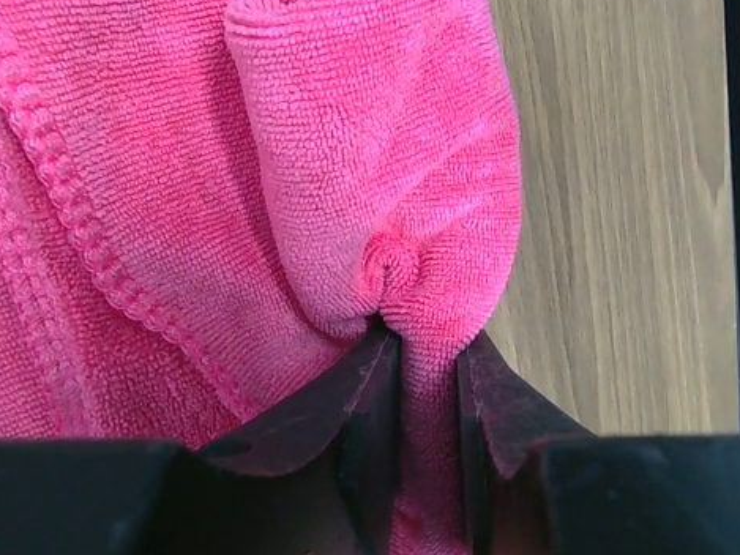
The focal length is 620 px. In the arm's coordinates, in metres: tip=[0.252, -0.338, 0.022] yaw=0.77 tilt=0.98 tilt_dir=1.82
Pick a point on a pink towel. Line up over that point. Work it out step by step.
Pink towel: at (220, 155)
Spot straight below the gripper: (395, 321)
Offset right in the image ≈ -0.047 m
Offset up in the image ≈ 0.039 m
Image right, in the arm's axes = (cos(yaw), sin(yaw)) = (cos(0.77), sin(0.77)) = (0.718, 0.696)
Image up, in the arm's axes = (-sin(yaw), cos(yaw)) = (-0.696, 0.718)
Move = offset right × image right + offset up × image up = -0.047 × (0.718, 0.696) + 0.039 × (-0.696, 0.718) = (-0.061, -0.005) m
Goal = tip + move = (0.252, -0.338) + (-0.061, -0.005) = (0.191, -0.343) m
Length of the move = √((-0.061)² + (-0.005)²) = 0.061 m
Lined up to begin with (within 0.02 m)? 0.061 ≥ 0.02, so no
